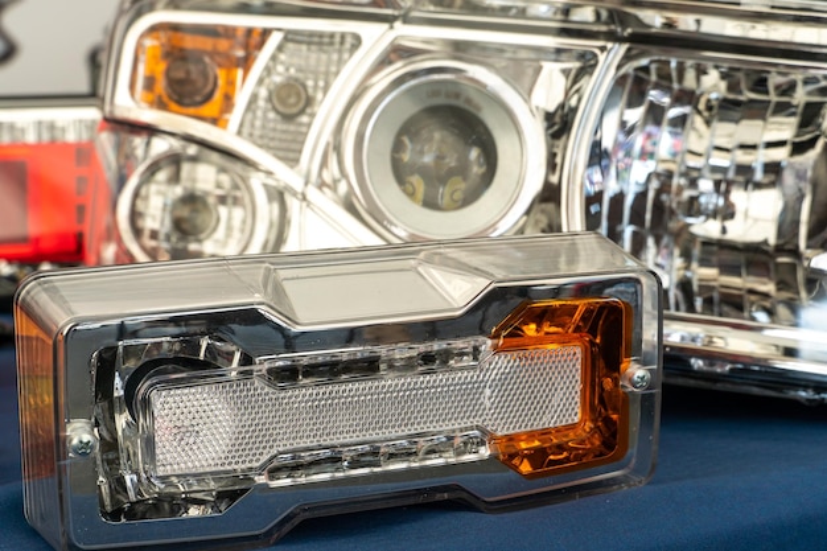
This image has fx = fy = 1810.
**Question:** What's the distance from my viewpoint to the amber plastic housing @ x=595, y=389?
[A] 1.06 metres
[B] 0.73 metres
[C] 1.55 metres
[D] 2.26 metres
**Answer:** [B] 0.73 metres

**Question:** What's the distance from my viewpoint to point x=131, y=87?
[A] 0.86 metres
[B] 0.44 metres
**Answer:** [A] 0.86 metres

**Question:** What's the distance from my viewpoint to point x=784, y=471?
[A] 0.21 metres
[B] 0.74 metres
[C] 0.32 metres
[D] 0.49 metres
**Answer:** [B] 0.74 metres

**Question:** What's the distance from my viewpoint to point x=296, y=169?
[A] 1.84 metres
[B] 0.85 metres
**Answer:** [B] 0.85 metres

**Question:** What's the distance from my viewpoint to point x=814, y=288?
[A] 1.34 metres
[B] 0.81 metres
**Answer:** [B] 0.81 metres

